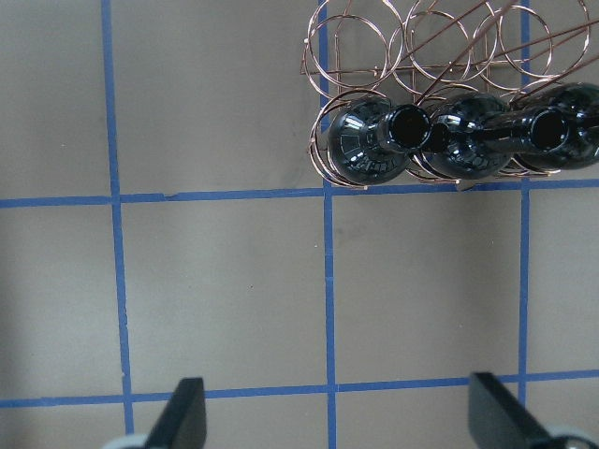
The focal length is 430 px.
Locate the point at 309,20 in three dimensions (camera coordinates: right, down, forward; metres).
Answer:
(0.005, -0.230, 0.492)

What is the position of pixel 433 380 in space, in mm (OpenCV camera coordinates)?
(159, 196, 534)

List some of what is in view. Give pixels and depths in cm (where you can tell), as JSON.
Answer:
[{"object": "basket", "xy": [411, 37], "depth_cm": 49.6}, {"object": "bottles", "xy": [370, 140]}]

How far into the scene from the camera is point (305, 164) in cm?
50.5

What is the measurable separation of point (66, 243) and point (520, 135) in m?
0.478

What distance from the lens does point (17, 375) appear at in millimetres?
510

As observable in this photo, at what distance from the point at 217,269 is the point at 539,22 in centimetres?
47.7

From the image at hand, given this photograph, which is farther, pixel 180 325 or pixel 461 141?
pixel 180 325

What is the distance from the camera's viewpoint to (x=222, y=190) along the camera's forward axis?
504 mm

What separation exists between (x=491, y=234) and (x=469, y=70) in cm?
19.5

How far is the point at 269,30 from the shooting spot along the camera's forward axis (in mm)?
491

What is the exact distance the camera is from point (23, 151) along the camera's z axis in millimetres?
490

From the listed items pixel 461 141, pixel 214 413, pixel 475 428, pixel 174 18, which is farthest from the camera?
pixel 214 413

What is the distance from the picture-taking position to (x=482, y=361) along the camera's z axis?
1.753ft

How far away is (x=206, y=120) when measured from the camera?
0.496m

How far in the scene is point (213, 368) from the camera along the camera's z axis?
0.521 meters

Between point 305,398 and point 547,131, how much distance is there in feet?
1.340

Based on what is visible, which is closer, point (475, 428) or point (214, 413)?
point (475, 428)
